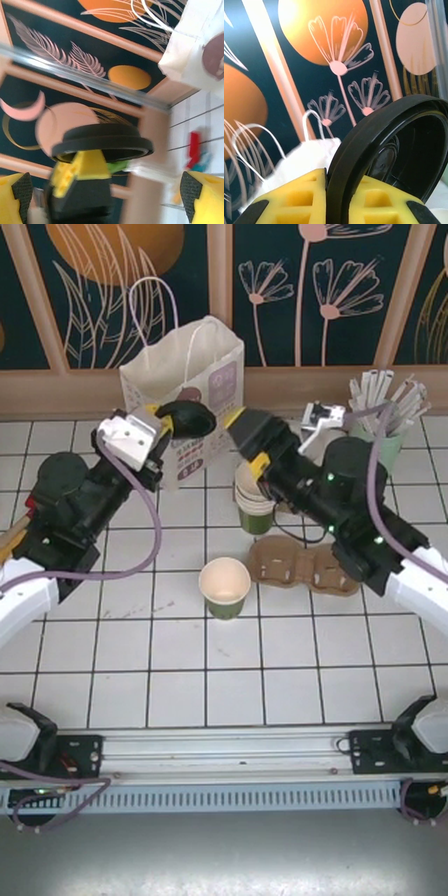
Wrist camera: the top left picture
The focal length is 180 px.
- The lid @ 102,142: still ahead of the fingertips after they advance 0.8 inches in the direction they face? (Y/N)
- Y
